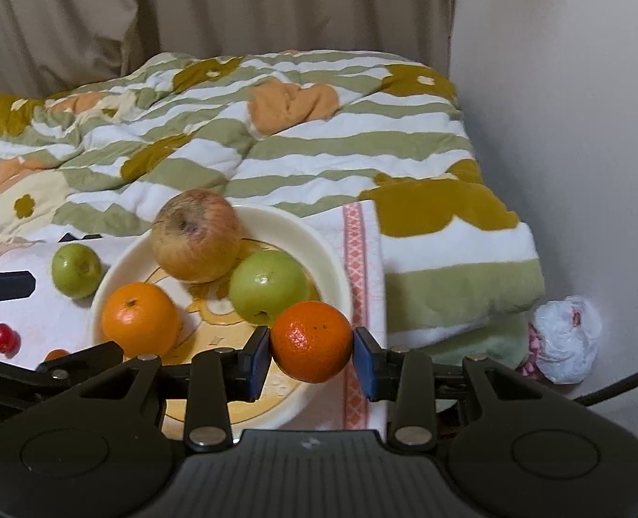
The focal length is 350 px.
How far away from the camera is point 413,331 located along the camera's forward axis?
42.1cm

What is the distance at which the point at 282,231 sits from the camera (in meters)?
0.284

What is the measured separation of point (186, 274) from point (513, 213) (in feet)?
1.374

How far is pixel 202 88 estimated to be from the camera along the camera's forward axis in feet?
2.996

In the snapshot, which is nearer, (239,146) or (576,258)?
(576,258)

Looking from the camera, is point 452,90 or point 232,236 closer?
point 232,236

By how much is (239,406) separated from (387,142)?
0.603m

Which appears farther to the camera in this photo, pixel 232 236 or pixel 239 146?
pixel 239 146

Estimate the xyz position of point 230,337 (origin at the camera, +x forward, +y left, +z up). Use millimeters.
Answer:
(250, 65, -58)

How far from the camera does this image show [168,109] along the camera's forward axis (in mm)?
845

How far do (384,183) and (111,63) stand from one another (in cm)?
125.1

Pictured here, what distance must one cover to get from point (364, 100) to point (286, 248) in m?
0.644

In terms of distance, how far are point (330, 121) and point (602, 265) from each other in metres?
0.637

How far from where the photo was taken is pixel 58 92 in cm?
106.3

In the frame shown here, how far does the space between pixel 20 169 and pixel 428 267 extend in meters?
1.079

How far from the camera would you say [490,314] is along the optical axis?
1.335 feet

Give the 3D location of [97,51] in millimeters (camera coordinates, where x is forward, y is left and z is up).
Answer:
(1000, 872, 822)

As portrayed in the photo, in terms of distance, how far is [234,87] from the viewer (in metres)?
0.888

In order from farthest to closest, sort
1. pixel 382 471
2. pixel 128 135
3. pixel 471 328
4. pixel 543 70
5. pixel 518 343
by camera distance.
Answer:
pixel 128 135
pixel 543 70
pixel 518 343
pixel 471 328
pixel 382 471

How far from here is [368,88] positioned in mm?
817

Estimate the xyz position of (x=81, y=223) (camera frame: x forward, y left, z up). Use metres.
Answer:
(0.601, 0.488, 0.072)

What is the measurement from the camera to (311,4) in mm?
1012

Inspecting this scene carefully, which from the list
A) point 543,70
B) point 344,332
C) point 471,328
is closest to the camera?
point 344,332
